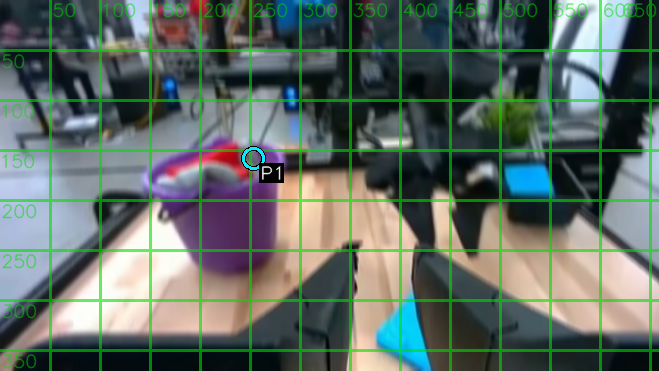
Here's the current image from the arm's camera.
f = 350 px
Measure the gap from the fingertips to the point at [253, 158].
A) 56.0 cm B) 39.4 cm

B)

